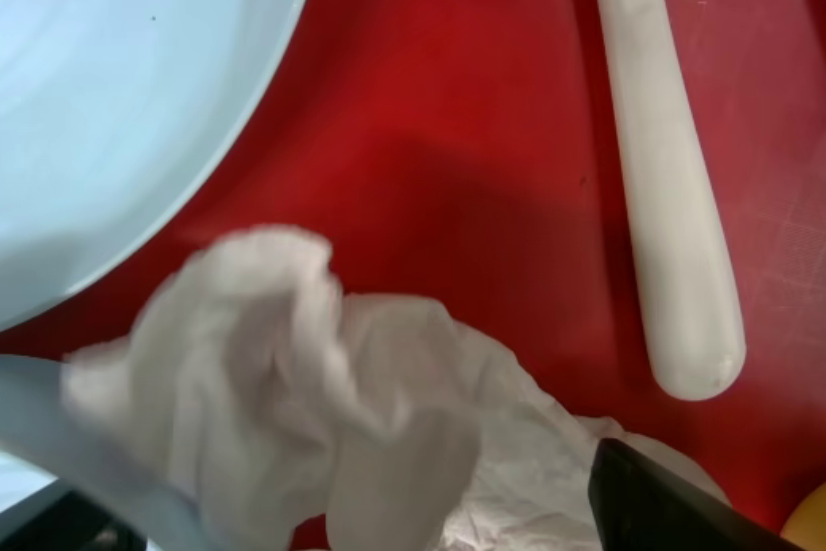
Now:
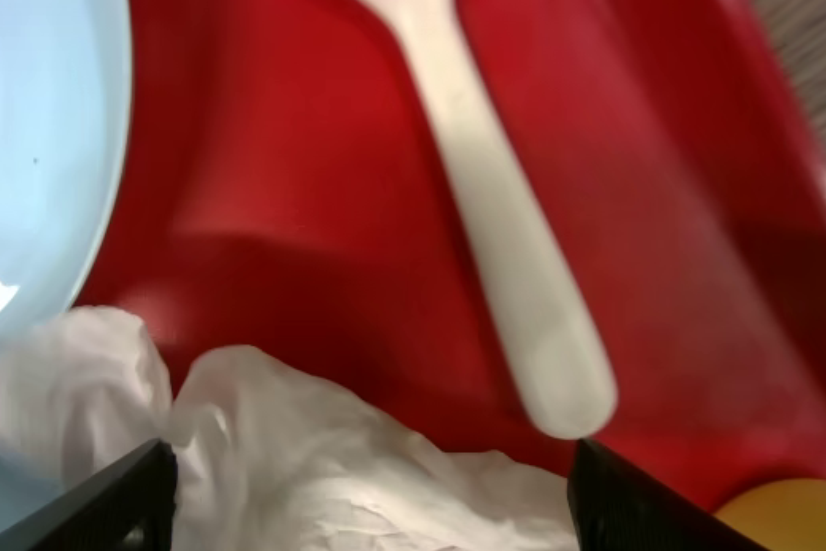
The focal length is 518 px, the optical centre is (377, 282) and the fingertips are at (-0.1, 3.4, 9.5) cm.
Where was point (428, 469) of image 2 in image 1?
[555, 426]
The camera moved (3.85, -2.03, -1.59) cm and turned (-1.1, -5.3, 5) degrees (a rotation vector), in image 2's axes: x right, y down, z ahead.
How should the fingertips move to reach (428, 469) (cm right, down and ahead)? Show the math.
Match in image 1: (555, 426)
Lens distortion: small
Corrected for the turn = (555, 426) rotated by (1.1, 5.3, -5) degrees = (621, 402)
Parallax in x = 621 − 428 = 193 px
Pixels from centre = 621 − 377 = 244 px
Depth = (focal length × move right − pixels from centre × move ahead) / parallax = (518 × 3.85 − 244 × (-1.59)) / 193 = (1994.3 − (-387.96)) / 193 = 2382.26 / 193 = 12.3 cm
Right of the camera = (x − centre x) × depth / focal length = (428 − 377) × 12.3 / 518 = 1.2 cm
Down from the camera = (y − centre y) × depth / focal length = (469 − 282) × 12.3 / 518 = 4.4 cm
From the fingertips = (right, down, depth) − fingertips = (1.2, 4.4, 12.3) − (-0.1, 3.4, 9.5) = (1.3, 1.0, 2.8) cm
Would closing now pinch that exact spot? no
